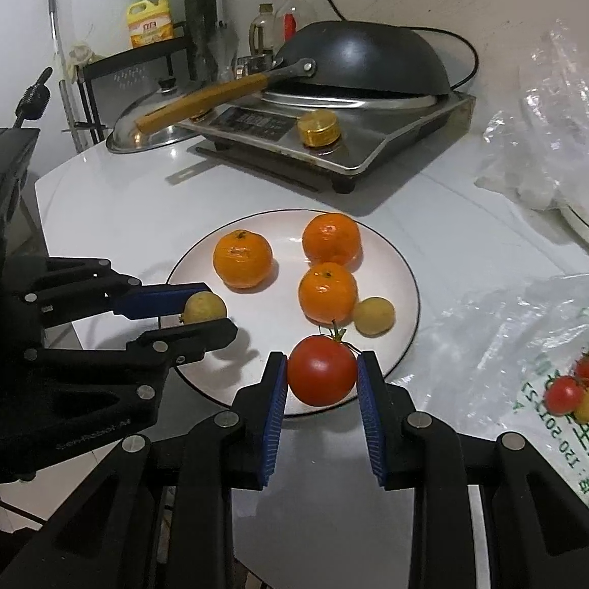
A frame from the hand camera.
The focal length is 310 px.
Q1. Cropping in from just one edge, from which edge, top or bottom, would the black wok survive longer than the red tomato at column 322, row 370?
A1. Bottom.

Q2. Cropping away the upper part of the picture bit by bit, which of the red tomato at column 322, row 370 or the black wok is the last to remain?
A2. The red tomato.

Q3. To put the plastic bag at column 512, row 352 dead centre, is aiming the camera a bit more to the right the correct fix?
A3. Yes.

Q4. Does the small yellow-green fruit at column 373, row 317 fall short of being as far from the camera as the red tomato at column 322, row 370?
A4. No.

